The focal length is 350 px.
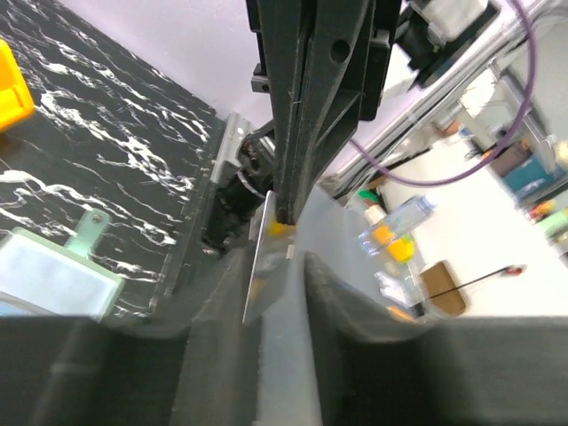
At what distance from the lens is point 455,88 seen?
664 millimetres

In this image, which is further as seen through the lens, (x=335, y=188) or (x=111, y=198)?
(x=335, y=188)

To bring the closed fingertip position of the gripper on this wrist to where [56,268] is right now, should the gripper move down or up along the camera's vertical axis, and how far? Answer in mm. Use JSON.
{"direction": "down", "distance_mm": 28}

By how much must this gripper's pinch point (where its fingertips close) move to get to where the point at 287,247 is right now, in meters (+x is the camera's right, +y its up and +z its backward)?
(0.008, 0.001, -0.038)

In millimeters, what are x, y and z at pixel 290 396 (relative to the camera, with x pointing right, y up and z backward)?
(15, -206, -396)

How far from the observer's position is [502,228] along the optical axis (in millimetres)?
2315

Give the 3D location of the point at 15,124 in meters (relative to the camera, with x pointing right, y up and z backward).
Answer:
(-0.292, 0.102, -0.382)

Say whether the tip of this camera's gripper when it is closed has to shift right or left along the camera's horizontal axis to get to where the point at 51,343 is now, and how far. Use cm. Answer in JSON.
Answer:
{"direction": "left", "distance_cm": 1.9}

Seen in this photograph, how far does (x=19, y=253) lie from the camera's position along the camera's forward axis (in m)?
0.30

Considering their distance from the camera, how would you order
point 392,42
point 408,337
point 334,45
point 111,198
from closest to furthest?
point 408,337 → point 334,45 → point 392,42 → point 111,198

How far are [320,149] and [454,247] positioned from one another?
2640 mm

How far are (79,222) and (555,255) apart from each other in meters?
2.51

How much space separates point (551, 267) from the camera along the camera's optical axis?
202.2 centimetres

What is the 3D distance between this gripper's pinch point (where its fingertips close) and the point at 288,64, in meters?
0.09

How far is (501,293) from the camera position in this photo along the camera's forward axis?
214.2 centimetres

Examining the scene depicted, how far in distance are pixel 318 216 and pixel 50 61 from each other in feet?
1.68

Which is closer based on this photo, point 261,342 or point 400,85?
point 261,342

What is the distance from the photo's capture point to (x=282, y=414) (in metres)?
0.38

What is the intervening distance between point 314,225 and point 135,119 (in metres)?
0.37

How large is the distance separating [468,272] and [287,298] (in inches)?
89.27

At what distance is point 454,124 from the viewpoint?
73.1cm

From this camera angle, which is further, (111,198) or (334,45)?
(111,198)

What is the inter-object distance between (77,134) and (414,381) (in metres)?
0.49

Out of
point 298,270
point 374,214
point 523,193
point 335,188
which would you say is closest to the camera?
point 298,270

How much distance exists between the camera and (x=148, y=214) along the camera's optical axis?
42.7cm

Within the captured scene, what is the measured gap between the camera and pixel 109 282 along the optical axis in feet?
1.09

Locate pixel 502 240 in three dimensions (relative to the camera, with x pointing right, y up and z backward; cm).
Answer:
(149.4, -16.0, -228.1)
